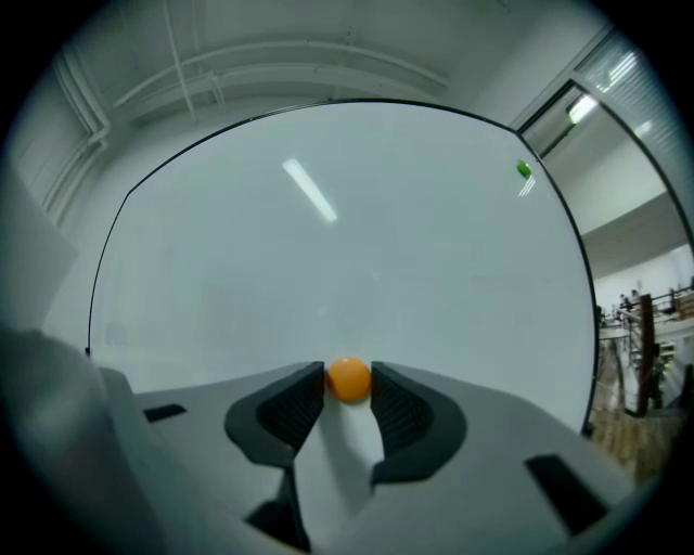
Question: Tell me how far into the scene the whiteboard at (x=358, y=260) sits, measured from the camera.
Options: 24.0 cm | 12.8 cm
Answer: 12.8 cm

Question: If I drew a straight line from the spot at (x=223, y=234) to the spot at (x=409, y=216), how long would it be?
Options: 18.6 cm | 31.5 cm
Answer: 18.6 cm

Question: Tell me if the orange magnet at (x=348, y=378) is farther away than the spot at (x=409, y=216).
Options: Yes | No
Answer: No

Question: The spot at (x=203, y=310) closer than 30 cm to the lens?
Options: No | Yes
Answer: Yes

